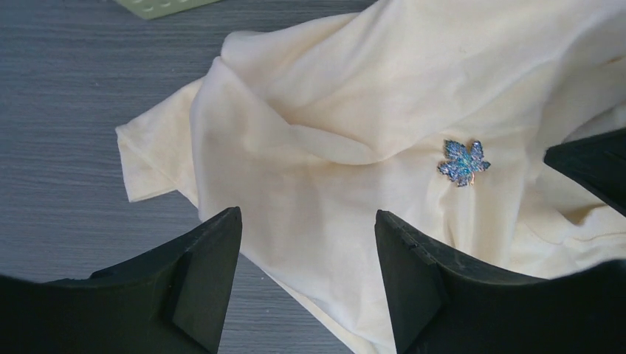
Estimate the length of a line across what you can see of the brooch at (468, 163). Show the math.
Actual span ≈ 3.9 cm
Endpoints: (440, 163), (490, 164)
Span in the image = sqrt((490 - 440)^2 + (164 - 163)^2) = 50 px
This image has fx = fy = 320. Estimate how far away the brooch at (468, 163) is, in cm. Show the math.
Depth = focal length * actual span / span in the image = 320 * 3.9 / 50 = 25.0 cm
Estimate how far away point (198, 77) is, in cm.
27.6
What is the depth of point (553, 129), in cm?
25.0
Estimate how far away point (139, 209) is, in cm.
28.3
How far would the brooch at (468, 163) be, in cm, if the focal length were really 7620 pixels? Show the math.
Depth = focal length * actual span / span in the image = 7620 * 3.9 / 50 = 594.4 cm
